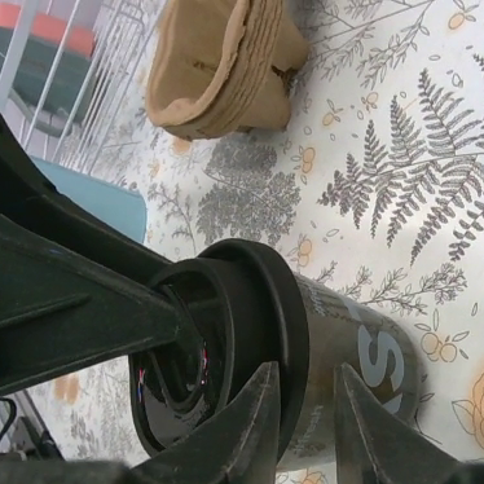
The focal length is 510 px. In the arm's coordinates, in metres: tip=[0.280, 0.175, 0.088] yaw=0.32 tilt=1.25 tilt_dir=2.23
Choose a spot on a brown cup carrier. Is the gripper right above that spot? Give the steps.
Brown cup carrier: pixel (228, 53)
Where the gripper would land: (315, 377)
Offset right in the picture: about -0.092 m
Offset up in the picture: about 0.182 m
Picture right, in the arm's axes = (cos(yaw), sin(yaw)) = (cos(0.32), sin(0.32)) = (0.949, 0.315)
Picture up, in the arm's axes = (-sin(yaw), cos(yaw)) = (-0.315, 0.949)
Move = offset right * picture right + offset up * picture up = -0.092 * (0.949, 0.315) + 0.182 * (-0.315, 0.949) = (-0.145, 0.144) m
New position = tip + move = (0.280, 0.175) + (-0.145, 0.144) = (0.135, 0.319) m
Distance to move = sqrt((-0.145)^2 + 0.144^2) = 0.204 m
Lined up (within 0.02 m)? 0.204 >= 0.02, so no
